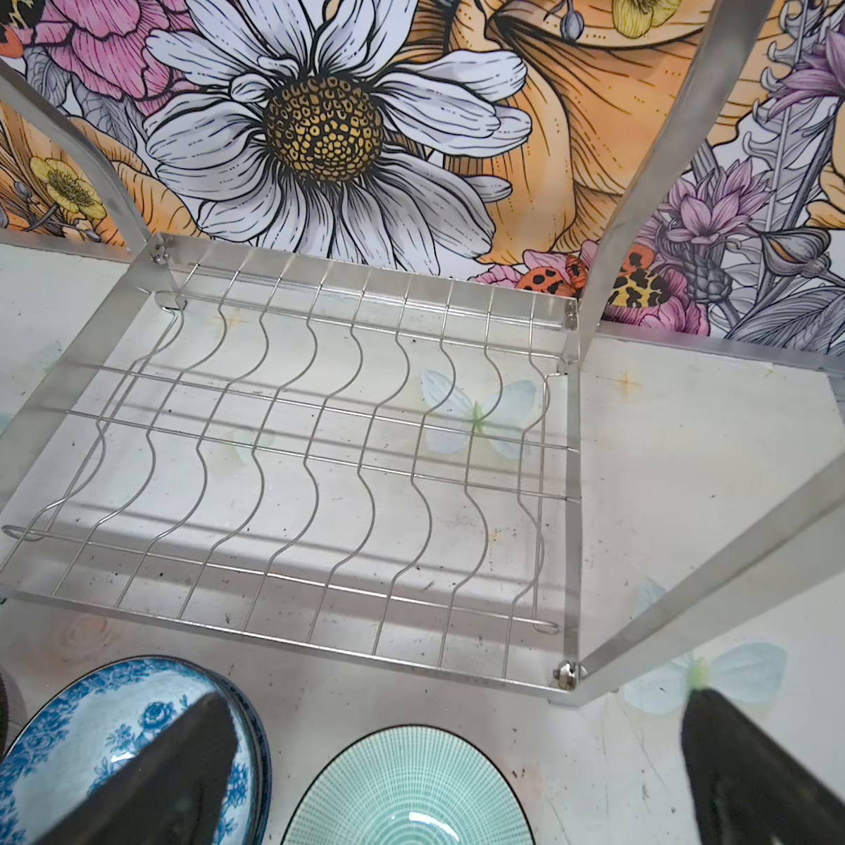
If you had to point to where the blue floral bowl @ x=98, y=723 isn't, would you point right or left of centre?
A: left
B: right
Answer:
B: right
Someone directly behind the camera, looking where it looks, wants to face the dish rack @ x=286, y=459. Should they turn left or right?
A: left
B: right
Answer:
A: left
